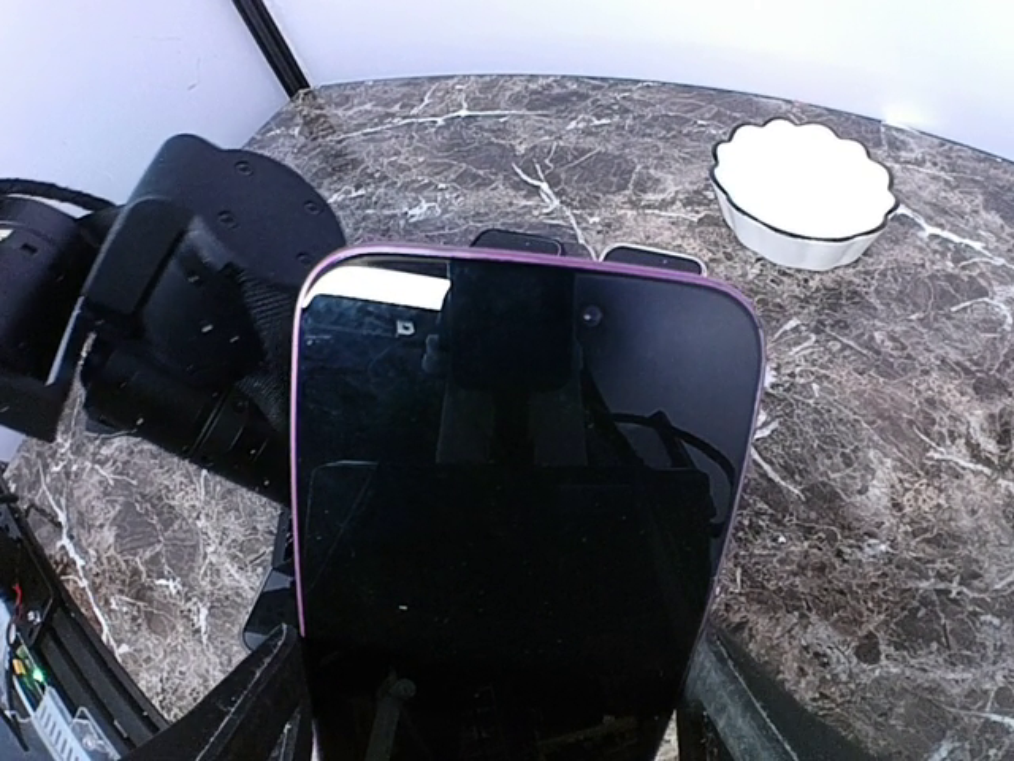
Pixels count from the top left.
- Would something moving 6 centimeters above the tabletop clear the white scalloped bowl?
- yes
